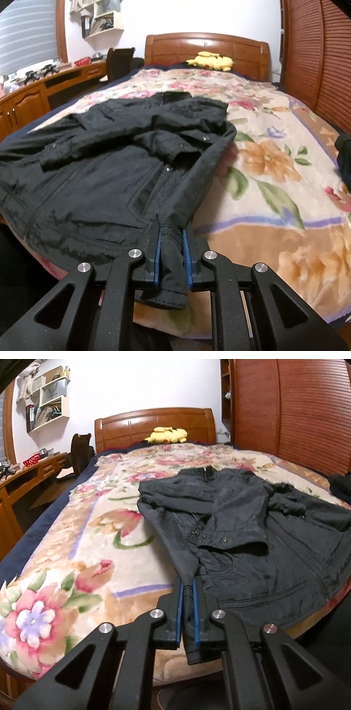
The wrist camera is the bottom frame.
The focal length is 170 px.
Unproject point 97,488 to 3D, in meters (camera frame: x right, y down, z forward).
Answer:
(-0.375, -0.220, 0.715)

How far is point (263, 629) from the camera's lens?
0.06m

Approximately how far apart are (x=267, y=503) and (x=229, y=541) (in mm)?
181

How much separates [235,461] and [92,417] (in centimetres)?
174.5

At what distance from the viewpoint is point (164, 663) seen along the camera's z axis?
142mm

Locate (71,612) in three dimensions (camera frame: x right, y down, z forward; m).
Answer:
(-0.161, 0.115, 0.196)

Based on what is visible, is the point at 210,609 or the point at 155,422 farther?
the point at 155,422

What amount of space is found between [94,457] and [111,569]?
1601mm

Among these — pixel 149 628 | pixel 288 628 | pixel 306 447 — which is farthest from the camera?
pixel 306 447

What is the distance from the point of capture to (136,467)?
96.7 cm

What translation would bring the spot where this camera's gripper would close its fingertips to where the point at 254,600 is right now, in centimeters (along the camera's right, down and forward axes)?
(8.7, 4.4, 4.8)

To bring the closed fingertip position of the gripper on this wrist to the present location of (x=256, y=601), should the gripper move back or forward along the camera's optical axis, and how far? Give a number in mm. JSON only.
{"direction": "forward", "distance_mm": 47}

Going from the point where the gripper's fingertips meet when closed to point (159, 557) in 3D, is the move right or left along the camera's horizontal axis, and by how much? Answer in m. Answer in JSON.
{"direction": "left", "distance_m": 0.039}

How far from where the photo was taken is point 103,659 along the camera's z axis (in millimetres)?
46

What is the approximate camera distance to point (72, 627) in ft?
0.57

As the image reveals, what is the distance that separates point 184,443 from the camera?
1560 mm

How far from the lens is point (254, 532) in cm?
24.6

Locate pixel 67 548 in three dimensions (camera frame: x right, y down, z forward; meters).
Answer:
(-0.270, 0.031, 0.348)

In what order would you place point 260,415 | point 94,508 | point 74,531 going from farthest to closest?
point 260,415, point 94,508, point 74,531

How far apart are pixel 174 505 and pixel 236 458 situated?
883 mm

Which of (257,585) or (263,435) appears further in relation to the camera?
(263,435)

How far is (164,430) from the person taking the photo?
1.55 meters

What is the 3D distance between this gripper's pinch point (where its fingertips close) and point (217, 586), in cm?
8.8

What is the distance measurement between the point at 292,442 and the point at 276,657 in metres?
1.37

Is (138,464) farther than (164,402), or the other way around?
(164,402)

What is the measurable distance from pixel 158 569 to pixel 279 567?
19.0cm

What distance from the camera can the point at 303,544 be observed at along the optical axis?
242 mm
